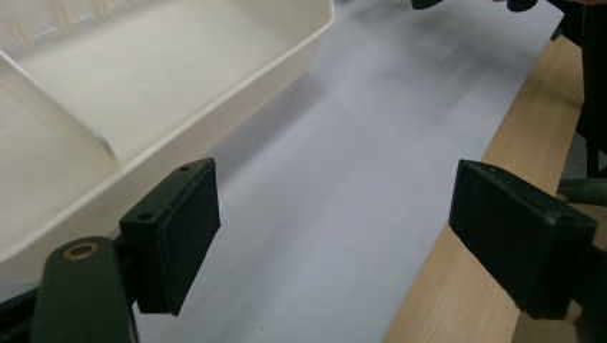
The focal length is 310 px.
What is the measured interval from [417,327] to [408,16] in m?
0.29

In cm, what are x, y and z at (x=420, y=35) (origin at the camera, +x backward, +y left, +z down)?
(-30.4, -11.4, -13.5)

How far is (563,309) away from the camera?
7.1 cm

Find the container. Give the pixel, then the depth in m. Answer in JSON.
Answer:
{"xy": [145, 93], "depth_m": 0.194}

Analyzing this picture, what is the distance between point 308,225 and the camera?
0.600ft

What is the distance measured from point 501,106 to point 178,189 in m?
0.30

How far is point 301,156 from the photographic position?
0.20 meters

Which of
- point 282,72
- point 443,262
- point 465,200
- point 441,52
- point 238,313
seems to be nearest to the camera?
point 465,200

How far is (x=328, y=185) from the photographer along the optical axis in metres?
0.20

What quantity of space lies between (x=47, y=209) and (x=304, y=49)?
0.16 meters

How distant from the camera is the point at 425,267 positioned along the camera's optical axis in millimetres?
202

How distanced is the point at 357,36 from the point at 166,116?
7.12 inches

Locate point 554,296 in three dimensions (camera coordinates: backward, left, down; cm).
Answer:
(-7.0, -5.7, 2.8)

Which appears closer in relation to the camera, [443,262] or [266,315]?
[266,315]

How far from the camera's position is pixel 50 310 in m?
0.05

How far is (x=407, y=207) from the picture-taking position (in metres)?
0.21

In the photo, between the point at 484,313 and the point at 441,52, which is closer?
the point at 484,313

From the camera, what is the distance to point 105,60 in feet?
0.65
